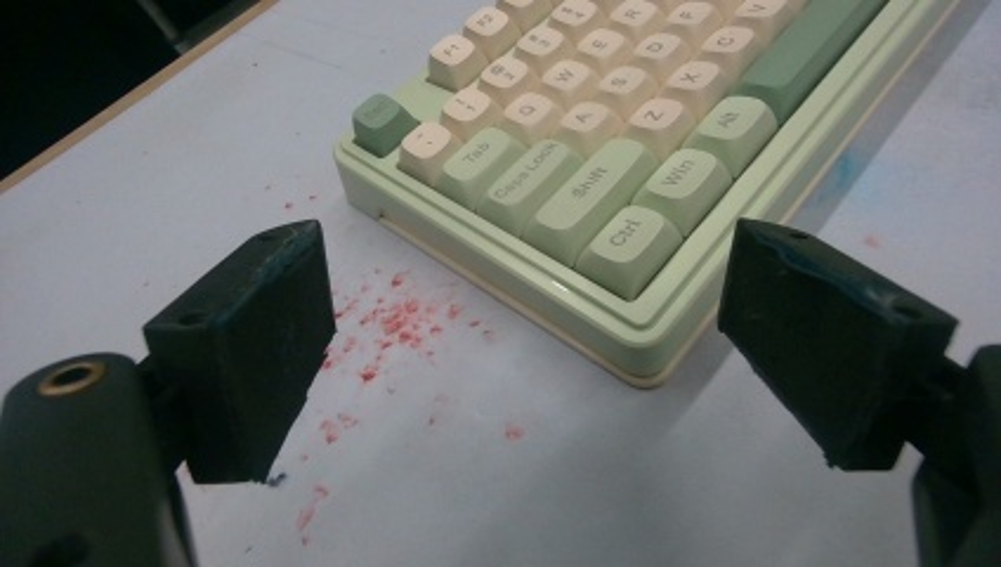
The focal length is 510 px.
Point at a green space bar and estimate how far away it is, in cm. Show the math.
Pixel: (789, 67)
Opposite edges: (789, 29), (832, 66)
Apparent size = √((832 − 789)² + (66 − 29)²) = 57 px
Physical size ≈ 1.7 cm
Depth = focal length × physical size / apparent size = 510 × 1.7 / 57 = 15.2 cm
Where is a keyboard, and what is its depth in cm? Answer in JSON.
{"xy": [603, 124], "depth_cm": 15.1}
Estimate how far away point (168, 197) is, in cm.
26.6
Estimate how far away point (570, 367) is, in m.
0.141
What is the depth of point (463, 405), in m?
0.144
